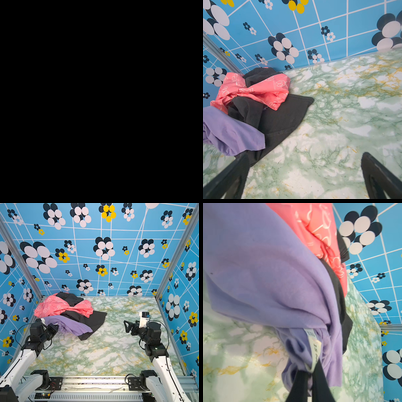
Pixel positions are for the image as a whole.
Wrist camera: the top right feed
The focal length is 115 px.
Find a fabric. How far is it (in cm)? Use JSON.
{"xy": [229, 131], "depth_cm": 36.6}
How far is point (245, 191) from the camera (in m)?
0.341
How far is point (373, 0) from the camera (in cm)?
38.1
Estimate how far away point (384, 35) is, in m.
0.445
